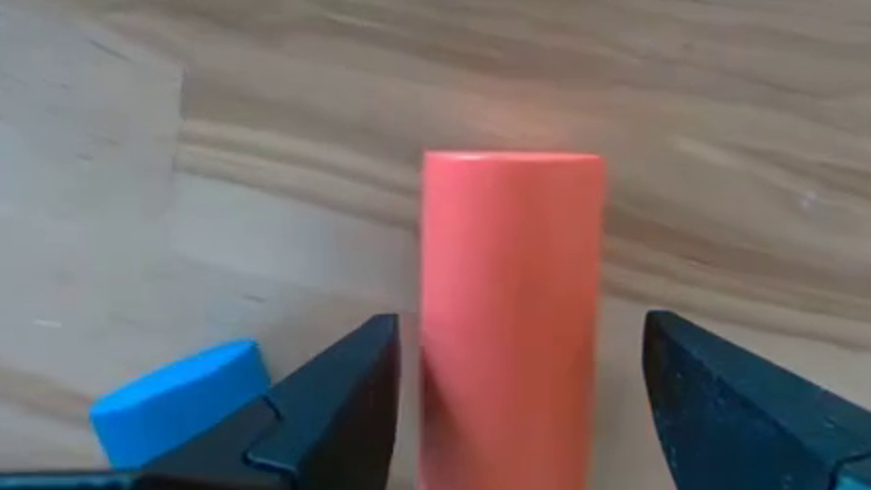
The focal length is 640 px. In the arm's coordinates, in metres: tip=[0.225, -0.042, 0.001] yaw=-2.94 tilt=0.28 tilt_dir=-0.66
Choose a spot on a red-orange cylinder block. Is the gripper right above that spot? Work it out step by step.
Red-orange cylinder block: pixel (512, 299)
Going straight down, the gripper lands at: (530, 338)
Gap right in the image ≈ -0.002 m
Gap up in the image ≈ 0.010 m
Image right, in the arm's axes = (cos(yaw), sin(yaw)) = (cos(-2.94), sin(-2.94)) = (-0.980, -0.200)
Image up, in the arm's axes = (-sin(yaw), cos(yaw)) = (0.200, -0.980)
Move = gap right × image right + gap up × image up = -0.002 × (-0.980, -0.200) + 0.010 × (0.200, -0.980) = (0.004, -0.009) m
New position = tip + move = (0.225, -0.042) + (0.004, -0.009) = (0.229, -0.051) m
Distance to move = √(0.004² + (-0.009)²) = 0.010 m
Lined up (within 0.02 m)? 0.010 < 0.02, so yes
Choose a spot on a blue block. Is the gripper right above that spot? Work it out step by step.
Blue block: pixel (180, 404)
Going straight down, the gripper lands at: (530, 338)
Gap right in the image ≈ -0.062 m
Gap up in the image ≈ -0.014 m
Image right, in the arm's axes = (cos(yaw), sin(yaw)) = (cos(-2.94), sin(-2.94)) = (-0.980, -0.200)
Image up, in the arm's axes = (-sin(yaw), cos(yaw)) = (0.200, -0.980)
Move = gap right × image right + gap up × image up = -0.062 × (-0.980, -0.200) + (-0.014) × (0.200, -0.980) = (0.058, 0.026) m
New position = tip + move = (0.225, -0.042) + (0.058, 0.026) = (0.283, -0.016) m
Distance to move = √(0.058² + 0.026²) = 0.064 m
Lined up (within 0.02 m)? 0.064 ≥ 0.02, so no
